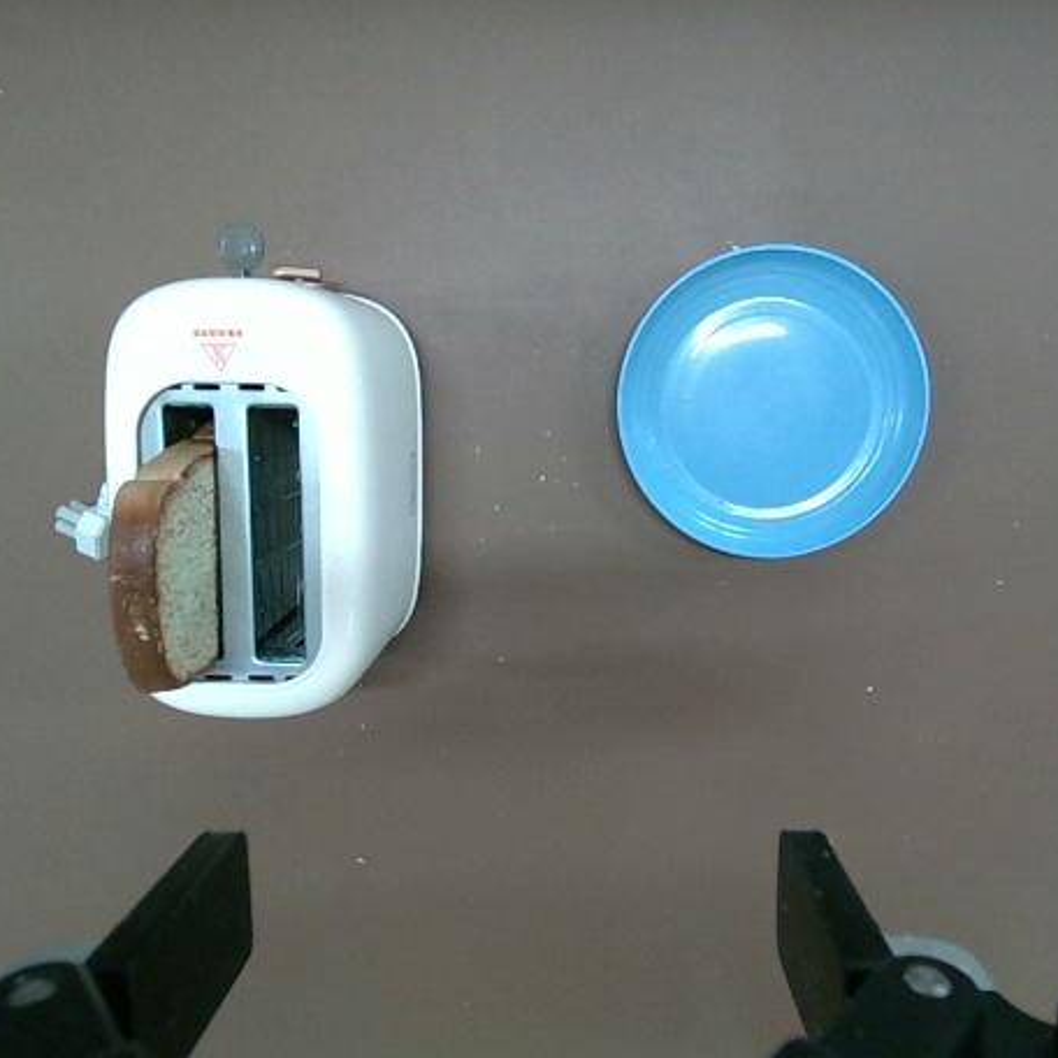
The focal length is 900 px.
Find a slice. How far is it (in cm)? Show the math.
Location: (165, 546)
Endpoints: (160, 452), (167, 686)
Apparent span = √((167 - 160)² + (686 - 452)²) = 234 px
Real span ≈ 10.5 cm
Distance from the camera = focal length · real span / apparent span = 900 · 10.5 / 234 = 40.4 cm
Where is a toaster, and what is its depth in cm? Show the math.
Location: (300, 374)
Endpoints: (238, 277), (238, 715)
Apparent span = 715 - 277 = 438 px
Real span ≈ 21.8 cm
Distance from the camera = focal length · real span / apparent span = 900 · 21.8 / 438 = 44.8 cm
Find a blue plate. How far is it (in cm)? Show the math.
Location: (776, 395)
Endpoints: (618, 402), (929, 402)
Apparent span = 929 - 618 = 311 px
Real span ≈ 19.7 cm
Distance from the camera = focal length · real span / apparent span = 900 · 19.7 / 311 = 57.0 cm
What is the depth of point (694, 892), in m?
0.645
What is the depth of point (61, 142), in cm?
56.8
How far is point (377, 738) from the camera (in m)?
0.628
